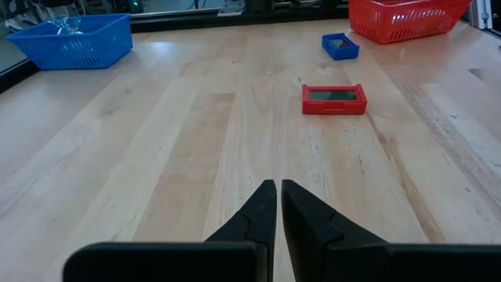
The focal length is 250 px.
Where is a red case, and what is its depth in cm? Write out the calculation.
Pixel: (315, 106)
Edges: (303, 99), (365, 99)
Span in pixels = 365 − 303 = 62 px
Real span ≈ 6.1 cm
Depth = focal length × real span / span in pixels = 250 × 6.1 / 62 = 24.6 cm
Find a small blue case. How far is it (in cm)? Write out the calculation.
Pixel: (345, 52)
Edges: (323, 48), (356, 45)
Span in pixels = √((356 − 323)² + (48 − 45)²) = 33 px
Real span ≈ 4.7 cm
Depth = focal length × real span / span in pixels = 250 × 4.7 / 33 = 35.6 cm
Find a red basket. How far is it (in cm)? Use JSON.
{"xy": [390, 20], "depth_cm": 35.2}
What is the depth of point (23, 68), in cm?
39.9
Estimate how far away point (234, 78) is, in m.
0.34
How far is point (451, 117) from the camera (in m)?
0.24
